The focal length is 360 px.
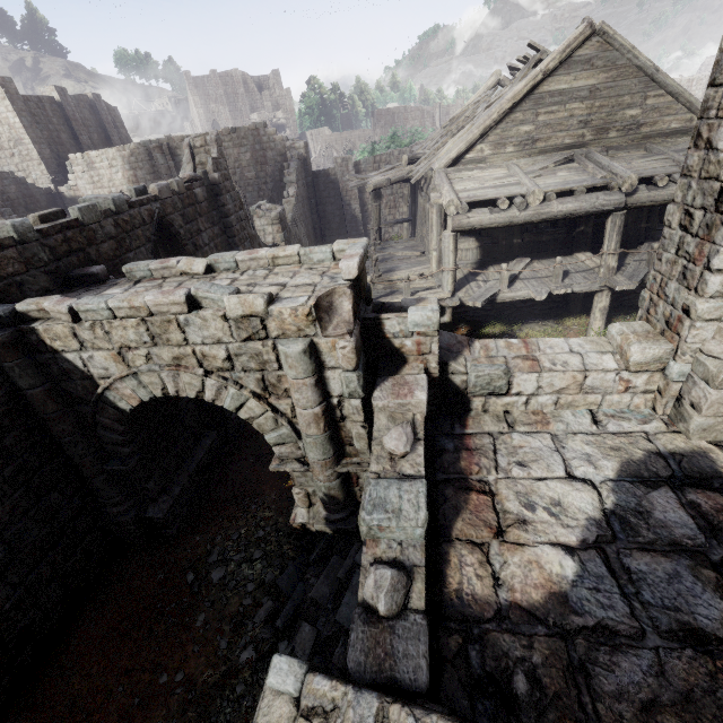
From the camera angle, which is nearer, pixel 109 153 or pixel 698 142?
pixel 698 142

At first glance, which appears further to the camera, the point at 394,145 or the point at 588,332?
the point at 394,145

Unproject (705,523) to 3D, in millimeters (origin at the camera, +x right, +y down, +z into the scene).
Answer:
(4078, 1922, 4285)

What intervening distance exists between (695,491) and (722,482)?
42 cm

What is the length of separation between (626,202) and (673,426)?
712 cm

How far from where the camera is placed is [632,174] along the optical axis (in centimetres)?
926

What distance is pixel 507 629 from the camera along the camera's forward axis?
145 inches

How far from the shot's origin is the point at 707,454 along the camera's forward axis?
5082 millimetres

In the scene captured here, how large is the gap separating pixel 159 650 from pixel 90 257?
7.26m

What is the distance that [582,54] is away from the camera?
32.9ft

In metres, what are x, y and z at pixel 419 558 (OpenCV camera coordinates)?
(0.64, 2.18, 3.99)

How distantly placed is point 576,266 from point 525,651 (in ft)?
36.8

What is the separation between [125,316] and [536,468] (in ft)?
20.2

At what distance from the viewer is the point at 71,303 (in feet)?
16.5

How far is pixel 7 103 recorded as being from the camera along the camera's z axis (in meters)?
24.9

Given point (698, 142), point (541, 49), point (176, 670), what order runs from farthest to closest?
point (541, 49), point (176, 670), point (698, 142)

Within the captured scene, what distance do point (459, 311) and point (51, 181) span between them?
3257cm

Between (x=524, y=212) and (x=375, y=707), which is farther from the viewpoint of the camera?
(x=524, y=212)

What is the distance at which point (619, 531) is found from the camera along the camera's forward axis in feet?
14.2

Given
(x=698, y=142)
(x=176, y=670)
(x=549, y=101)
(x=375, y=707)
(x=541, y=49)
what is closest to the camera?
(x=375, y=707)

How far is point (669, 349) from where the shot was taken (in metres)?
5.32

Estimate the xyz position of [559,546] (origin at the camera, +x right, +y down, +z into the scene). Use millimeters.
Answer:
(2354, 2193, 4293)

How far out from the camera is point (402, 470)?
4.64m
